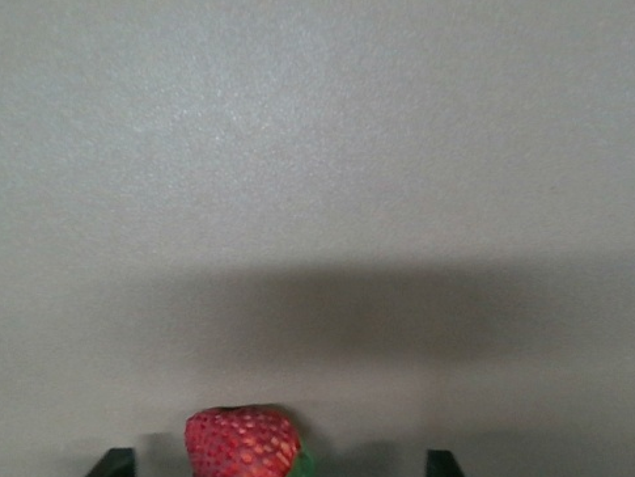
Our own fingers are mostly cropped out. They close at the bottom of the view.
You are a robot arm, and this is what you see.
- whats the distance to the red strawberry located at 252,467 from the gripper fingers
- Looks like 1.1 inches.
